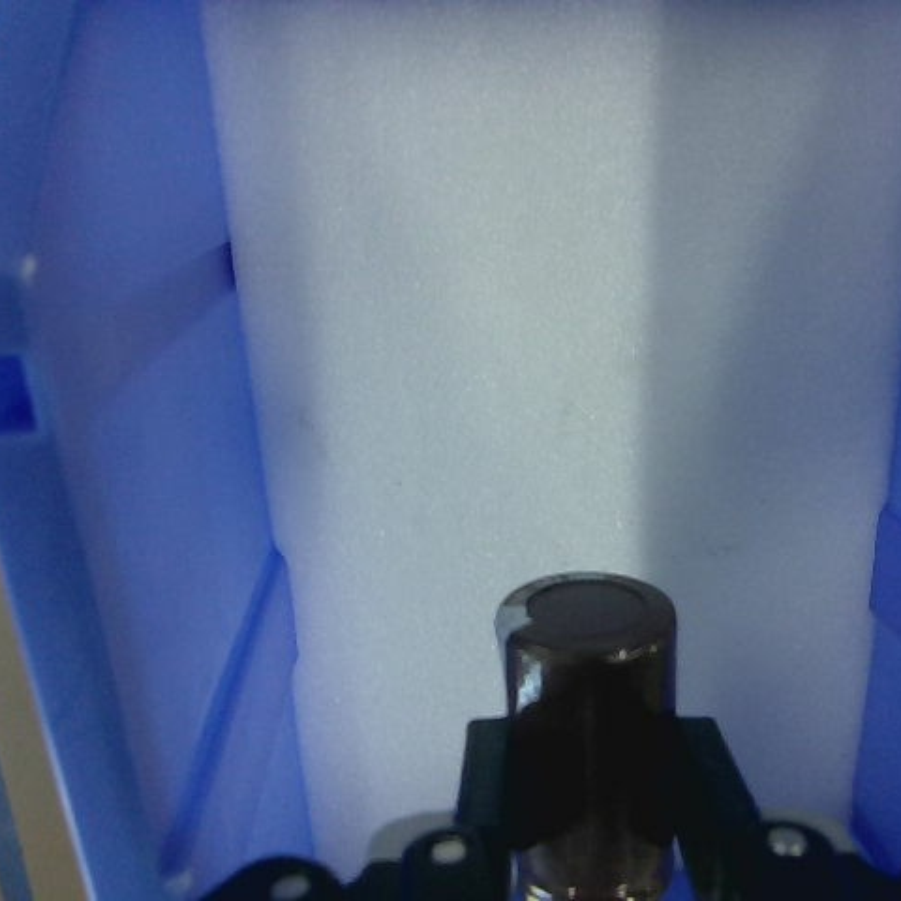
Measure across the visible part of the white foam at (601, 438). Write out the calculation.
Actual size ≈ 19.0 cm
Edge pixels: (261, 438), (888, 438)
Size in the image = 888 − 261 = 627 px
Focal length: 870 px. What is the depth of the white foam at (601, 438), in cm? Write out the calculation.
Distance from the camera = focal length × actual size / size in the image = 870 × 19.0 / 627 = 26.4 cm
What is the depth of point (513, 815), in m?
0.133
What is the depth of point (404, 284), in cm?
23.7
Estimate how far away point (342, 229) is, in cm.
23.1
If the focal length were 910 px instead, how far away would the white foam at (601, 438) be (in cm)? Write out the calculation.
Distance from the camera = focal length × actual size / size in the image = 910 × 19.0 / 627 = 27.6 cm
